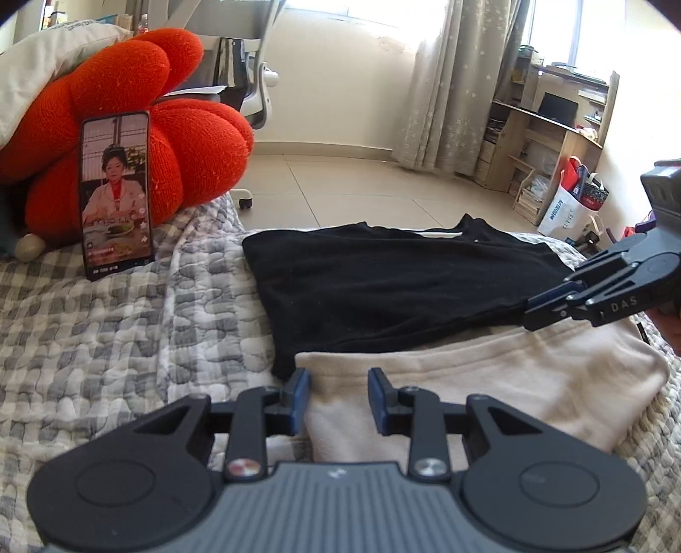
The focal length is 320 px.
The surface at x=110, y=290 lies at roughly 23.2cm from the camera.
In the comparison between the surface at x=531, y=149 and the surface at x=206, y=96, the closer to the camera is the surface at x=206, y=96.
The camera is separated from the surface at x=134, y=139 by 23.6cm.
